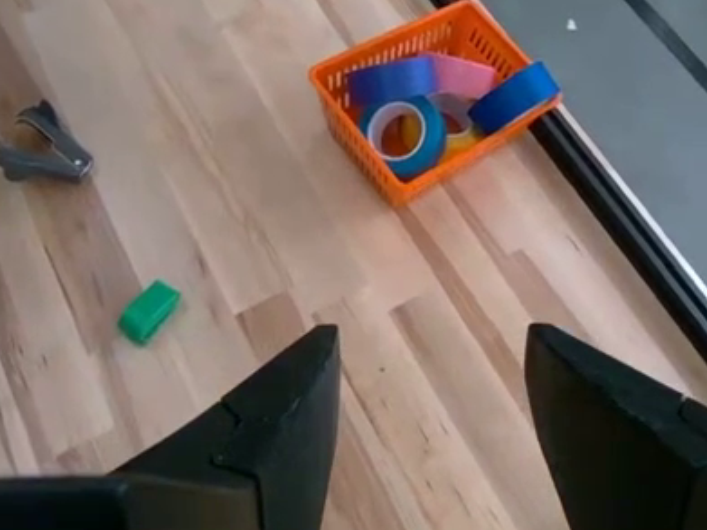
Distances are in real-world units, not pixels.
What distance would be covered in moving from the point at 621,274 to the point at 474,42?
212 mm

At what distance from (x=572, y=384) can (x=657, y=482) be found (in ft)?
0.07

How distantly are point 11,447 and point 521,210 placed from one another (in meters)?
0.36

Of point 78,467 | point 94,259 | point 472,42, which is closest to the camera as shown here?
point 78,467

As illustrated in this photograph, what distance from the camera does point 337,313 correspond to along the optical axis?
393mm

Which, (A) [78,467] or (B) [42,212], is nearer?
(A) [78,467]

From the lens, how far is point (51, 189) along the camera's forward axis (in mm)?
405

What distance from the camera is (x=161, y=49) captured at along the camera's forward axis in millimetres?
461

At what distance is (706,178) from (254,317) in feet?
5.19

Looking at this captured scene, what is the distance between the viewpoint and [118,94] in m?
0.44

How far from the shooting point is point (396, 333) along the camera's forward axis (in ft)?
1.29

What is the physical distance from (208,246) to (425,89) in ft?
0.59

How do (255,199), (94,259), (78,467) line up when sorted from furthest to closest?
(255,199) → (94,259) → (78,467)

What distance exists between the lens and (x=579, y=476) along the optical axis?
8.3 centimetres

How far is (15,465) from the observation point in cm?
33.8

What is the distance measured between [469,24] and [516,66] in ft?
0.17

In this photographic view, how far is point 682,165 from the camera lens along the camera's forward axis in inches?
61.33

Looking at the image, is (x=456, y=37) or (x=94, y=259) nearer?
(x=94, y=259)

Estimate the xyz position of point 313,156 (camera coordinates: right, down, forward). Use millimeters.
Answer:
(-29, -81, 438)

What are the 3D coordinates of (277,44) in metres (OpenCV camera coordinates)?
(-0.061, -0.180, 0.477)

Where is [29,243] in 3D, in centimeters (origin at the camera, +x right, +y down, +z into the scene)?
(-20.9, -1.4, 38.9)

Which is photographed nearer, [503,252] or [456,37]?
[503,252]

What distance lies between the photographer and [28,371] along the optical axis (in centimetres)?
35.8
